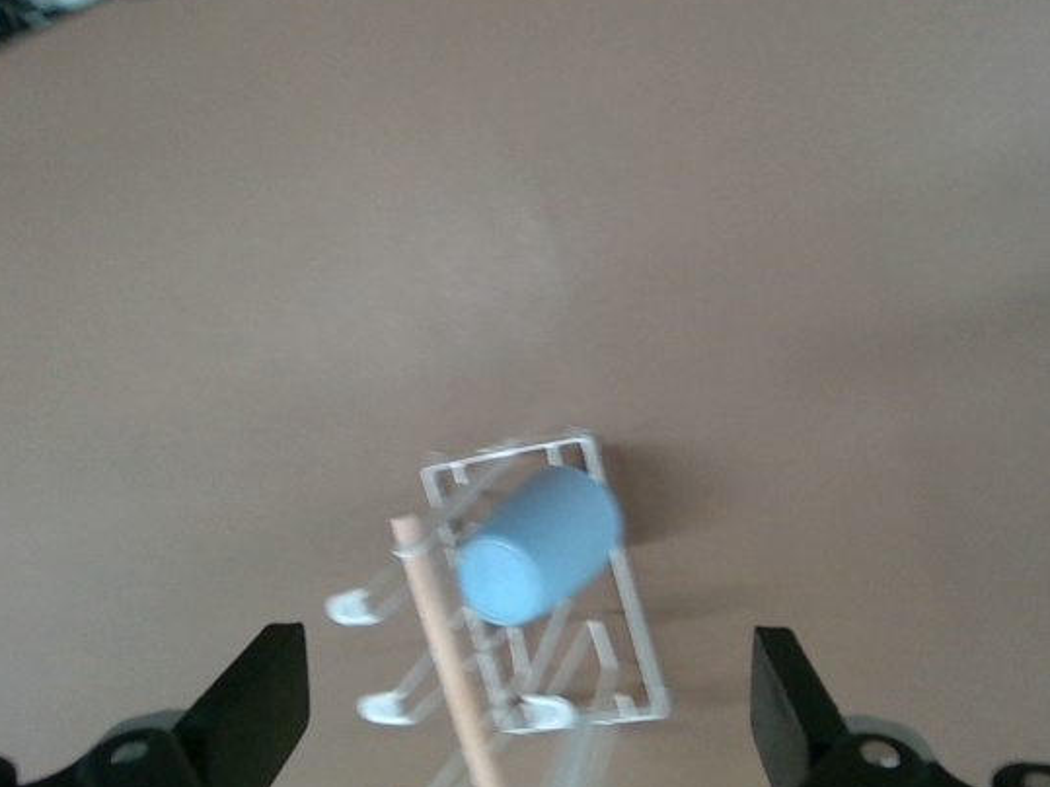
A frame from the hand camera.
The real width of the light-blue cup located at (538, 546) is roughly 7 cm.
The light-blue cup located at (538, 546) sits 41 cm from the camera.
